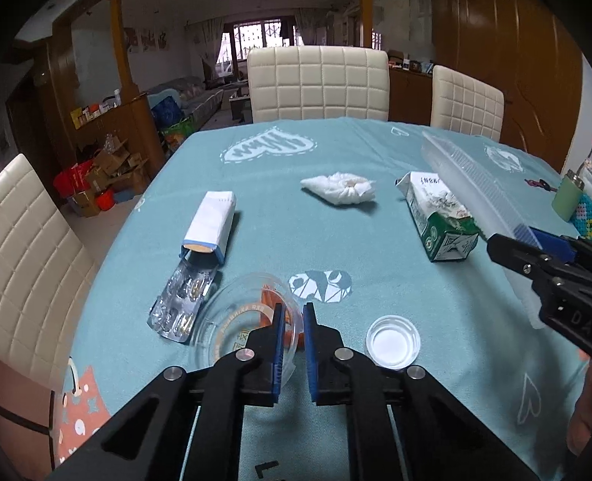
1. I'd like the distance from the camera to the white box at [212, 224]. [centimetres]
Close to 20.6 cm.
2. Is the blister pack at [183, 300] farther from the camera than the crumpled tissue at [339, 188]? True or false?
false
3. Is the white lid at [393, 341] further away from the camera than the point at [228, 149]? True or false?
false
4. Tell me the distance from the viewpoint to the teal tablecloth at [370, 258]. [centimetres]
20.3 cm.
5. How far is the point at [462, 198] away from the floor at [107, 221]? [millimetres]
2301 mm
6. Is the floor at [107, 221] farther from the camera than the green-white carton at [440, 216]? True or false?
true
